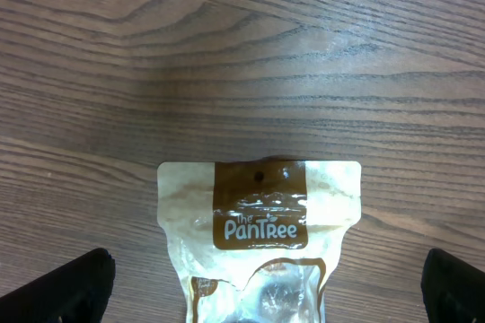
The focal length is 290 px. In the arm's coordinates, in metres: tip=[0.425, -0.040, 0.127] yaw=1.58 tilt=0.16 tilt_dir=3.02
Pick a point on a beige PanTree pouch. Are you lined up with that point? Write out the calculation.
Beige PanTree pouch: pixel (257, 216)
Spot straight below the gripper: (259, 155)
Error right in the image ~ -0.001 m
Error up in the image ~ -0.041 m
Image right, in the arm's axes = (cos(yaw), sin(yaw)) = (cos(1.58), sin(1.58)) = (-0.009, 1.000)
Image up, in the arm's axes = (-sin(yaw), cos(yaw)) = (-1.000, -0.009)
Move = error right * image right + error up * image up = -0.001 * (-0.009, 1.000) + (-0.041) * (-1.000, -0.009) = (0.041, -0.001) m
New position = tip + move = (0.425, -0.040) + (0.041, -0.001) = (0.466, -0.041) m
Length of the move = sqrt(0.041**2 + (-0.001)**2) = 0.041 m
Lined up (within 0.02 m)? 0.041 >= 0.02, so no
